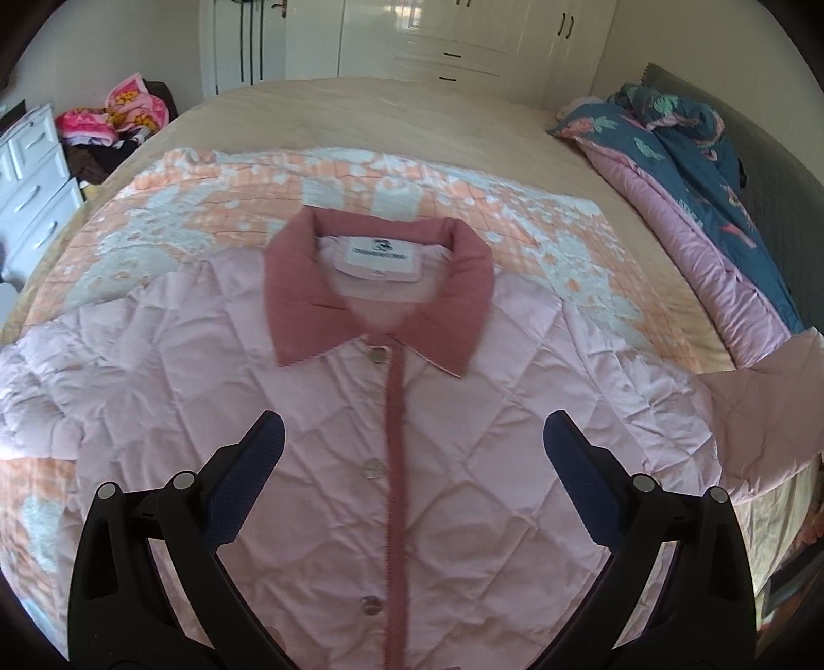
how long is the white label
Use millimetres.
72 millimeters
